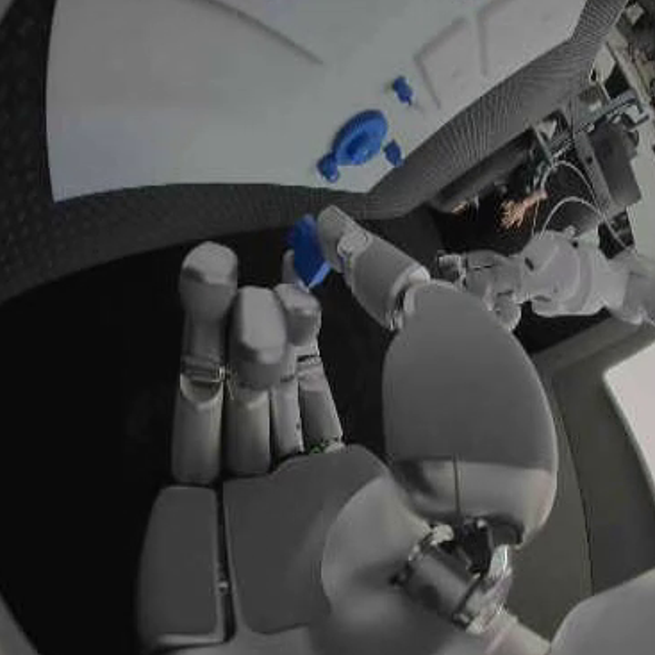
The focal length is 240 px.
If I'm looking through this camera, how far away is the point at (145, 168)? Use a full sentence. The point at (145, 168) sits 4.6in from the camera.
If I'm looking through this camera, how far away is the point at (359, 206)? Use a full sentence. The point at (359, 206) sits 17.7in from the camera.
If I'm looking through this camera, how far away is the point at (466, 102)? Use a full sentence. The point at (466, 102) sits 9.1in from the camera.
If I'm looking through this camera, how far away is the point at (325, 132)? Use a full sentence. The point at (325, 132) sits 7.5in from the camera.
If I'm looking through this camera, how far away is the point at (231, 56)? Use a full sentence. The point at (231, 56) sits 3.5in from the camera.
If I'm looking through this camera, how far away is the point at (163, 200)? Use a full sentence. The point at (163, 200) sits 6.1in from the camera.
